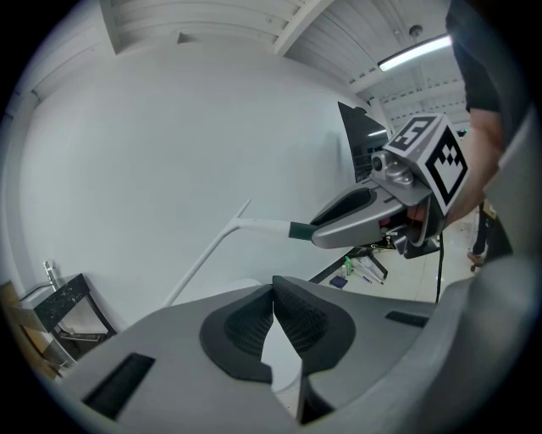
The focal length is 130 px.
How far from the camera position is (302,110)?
0.987m

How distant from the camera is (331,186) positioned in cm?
118.2

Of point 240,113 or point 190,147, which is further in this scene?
point 240,113

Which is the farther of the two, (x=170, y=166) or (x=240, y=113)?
(x=240, y=113)

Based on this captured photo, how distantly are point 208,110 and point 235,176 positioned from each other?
20.30 inches

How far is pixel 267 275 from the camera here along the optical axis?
928 millimetres

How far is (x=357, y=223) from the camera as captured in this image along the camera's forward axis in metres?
0.111

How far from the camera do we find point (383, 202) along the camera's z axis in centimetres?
10.5

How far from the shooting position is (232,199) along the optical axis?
80.2 centimetres

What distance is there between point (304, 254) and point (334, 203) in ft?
3.229

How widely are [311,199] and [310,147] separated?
0.472m

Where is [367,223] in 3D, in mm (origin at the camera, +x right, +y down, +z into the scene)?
(92, 7, 106)

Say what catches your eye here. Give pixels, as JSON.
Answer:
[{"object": "squeegee", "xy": [203, 257]}]

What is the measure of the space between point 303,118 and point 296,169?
0.532 metres

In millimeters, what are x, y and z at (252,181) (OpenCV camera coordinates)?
(-131, -236, 850)

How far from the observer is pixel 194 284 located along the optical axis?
0.714 meters

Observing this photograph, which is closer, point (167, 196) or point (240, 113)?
point (167, 196)

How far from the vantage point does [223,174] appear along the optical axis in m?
0.763
